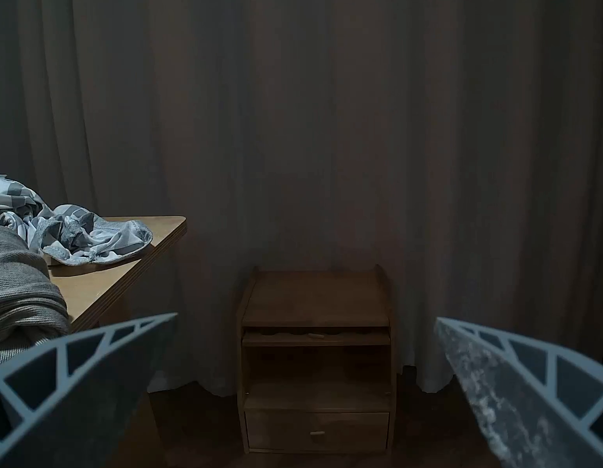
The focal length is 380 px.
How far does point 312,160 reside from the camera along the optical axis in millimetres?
1068

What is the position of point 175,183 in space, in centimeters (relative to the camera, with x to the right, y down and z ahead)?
(-35.9, -14.2, 107.3)

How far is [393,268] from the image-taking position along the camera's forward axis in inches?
45.63

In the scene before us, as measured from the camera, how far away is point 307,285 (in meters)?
1.143

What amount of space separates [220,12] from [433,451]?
130.9 cm

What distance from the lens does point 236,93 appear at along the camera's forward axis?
100.5 centimetres

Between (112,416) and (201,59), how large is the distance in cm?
102.9

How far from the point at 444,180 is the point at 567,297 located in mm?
544

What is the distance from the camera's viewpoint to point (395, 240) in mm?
1125

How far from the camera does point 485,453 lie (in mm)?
973

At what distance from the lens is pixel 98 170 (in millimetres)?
1050

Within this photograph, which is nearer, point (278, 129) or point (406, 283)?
point (278, 129)

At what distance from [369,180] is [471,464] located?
2.680 feet

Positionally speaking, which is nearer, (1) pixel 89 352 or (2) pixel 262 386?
(1) pixel 89 352

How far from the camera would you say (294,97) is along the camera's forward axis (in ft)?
3.301

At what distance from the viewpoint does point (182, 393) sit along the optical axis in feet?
4.170

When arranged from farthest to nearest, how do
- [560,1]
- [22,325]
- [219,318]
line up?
[219,318]
[560,1]
[22,325]

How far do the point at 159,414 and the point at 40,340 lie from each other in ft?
3.688

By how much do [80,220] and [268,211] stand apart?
2.333 feet

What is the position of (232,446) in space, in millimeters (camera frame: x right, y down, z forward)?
(-199, 610, 1069)

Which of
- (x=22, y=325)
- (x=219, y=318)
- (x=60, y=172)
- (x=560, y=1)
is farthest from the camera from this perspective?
(x=219, y=318)

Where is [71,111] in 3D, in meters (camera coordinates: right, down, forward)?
(-0.642, -0.335, 0.990)
